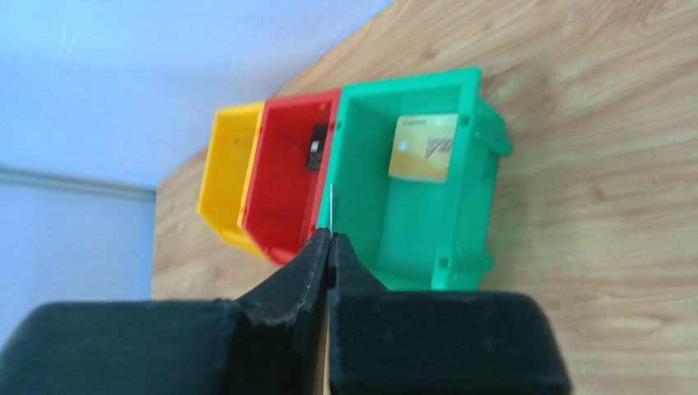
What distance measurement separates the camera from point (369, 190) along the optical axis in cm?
32.2

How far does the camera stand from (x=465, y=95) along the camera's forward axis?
22.2 cm

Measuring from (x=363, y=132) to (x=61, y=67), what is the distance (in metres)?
0.403

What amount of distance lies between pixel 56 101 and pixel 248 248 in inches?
13.84

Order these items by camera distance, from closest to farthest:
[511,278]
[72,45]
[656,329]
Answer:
1. [656,329]
2. [511,278]
3. [72,45]

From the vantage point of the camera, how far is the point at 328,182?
0.294 m

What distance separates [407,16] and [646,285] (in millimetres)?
313

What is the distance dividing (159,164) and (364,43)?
1.722ft

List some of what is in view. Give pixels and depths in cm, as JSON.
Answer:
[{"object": "green bin", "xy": [411, 238], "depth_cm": 31.8}, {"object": "golden card", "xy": [424, 149], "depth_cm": 29.8}]

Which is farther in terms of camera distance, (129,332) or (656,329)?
(656,329)

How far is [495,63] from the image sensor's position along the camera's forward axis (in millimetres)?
294

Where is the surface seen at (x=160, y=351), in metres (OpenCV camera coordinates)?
(-0.016, 0.014, 0.031)

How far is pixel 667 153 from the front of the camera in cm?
21.0

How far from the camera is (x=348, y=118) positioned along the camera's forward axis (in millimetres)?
294

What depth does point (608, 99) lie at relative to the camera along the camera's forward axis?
235 mm

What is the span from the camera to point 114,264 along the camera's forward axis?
755 millimetres

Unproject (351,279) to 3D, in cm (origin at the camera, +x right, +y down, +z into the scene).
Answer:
(0.1, 2.2, 9.3)

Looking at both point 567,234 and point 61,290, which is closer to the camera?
point 567,234
